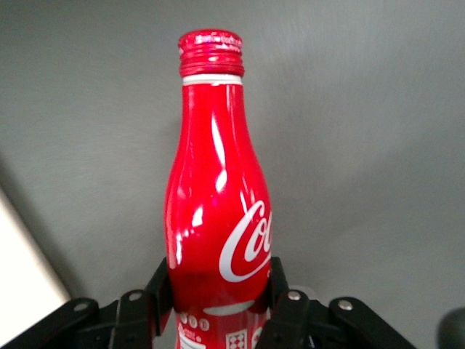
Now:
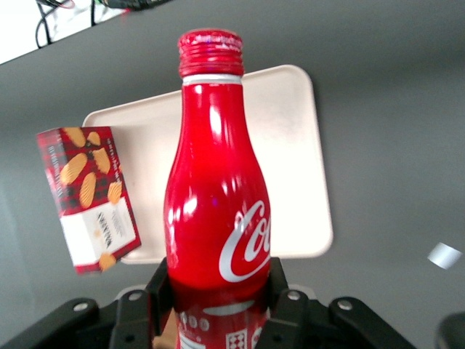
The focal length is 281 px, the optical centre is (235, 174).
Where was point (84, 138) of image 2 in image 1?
out of view
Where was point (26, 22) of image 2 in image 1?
out of view
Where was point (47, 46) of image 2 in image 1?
out of view
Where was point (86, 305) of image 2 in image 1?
on the gripper
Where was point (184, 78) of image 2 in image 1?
moved
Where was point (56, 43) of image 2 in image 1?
out of view
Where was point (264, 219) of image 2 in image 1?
moved
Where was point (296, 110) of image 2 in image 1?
out of view
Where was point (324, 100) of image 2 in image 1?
out of view
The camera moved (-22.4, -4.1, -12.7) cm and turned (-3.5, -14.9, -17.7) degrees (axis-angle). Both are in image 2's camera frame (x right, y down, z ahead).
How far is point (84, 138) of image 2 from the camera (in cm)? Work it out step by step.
Match in image 1: out of view, so can't triangulate
Depth ≈ 39.4 cm
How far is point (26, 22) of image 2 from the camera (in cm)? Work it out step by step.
Match in image 1: out of view, so can't triangulate
Depth ≈ 47.2 cm
